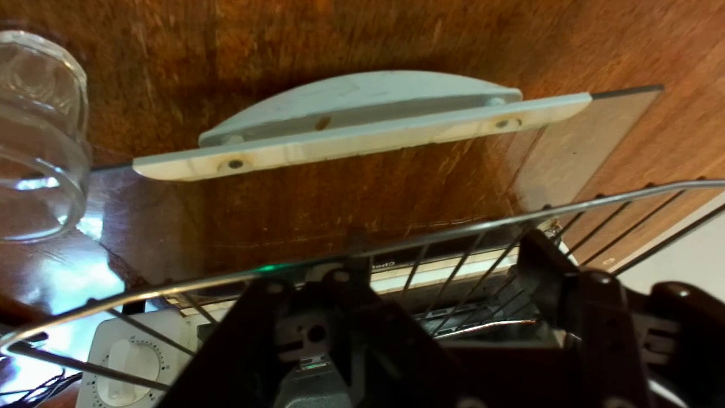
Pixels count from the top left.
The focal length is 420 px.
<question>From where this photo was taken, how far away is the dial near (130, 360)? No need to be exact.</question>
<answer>Approximately 288 millimetres</answer>
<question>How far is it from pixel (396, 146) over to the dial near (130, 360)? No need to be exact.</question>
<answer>Approximately 243 millimetres</answer>
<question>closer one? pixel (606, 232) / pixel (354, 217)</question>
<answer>Pixel (354, 217)</answer>
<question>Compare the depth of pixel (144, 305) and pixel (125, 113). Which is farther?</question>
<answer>Pixel (144, 305)</answer>
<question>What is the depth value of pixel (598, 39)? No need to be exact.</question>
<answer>Approximately 211 millimetres</answer>
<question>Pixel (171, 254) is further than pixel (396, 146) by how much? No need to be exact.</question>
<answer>Approximately 105 millimetres</answer>
